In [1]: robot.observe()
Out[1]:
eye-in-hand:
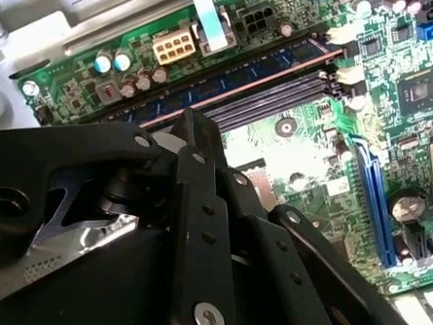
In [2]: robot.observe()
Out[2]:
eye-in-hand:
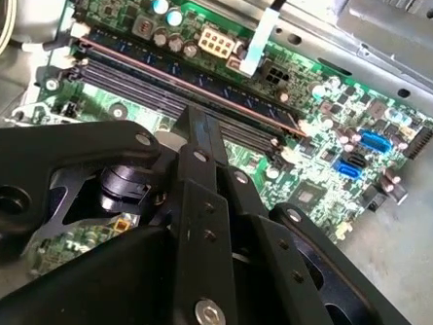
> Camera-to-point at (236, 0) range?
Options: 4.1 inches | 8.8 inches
8.8 inches
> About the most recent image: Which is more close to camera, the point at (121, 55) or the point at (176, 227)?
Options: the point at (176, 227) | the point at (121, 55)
the point at (176, 227)
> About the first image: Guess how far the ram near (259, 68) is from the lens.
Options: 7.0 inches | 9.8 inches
7.0 inches
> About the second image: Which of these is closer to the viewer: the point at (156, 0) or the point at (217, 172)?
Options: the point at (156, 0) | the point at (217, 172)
the point at (217, 172)
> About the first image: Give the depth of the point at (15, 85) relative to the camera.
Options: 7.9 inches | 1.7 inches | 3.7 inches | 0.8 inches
7.9 inches
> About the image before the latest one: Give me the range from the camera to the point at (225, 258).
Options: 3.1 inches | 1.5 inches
3.1 inches
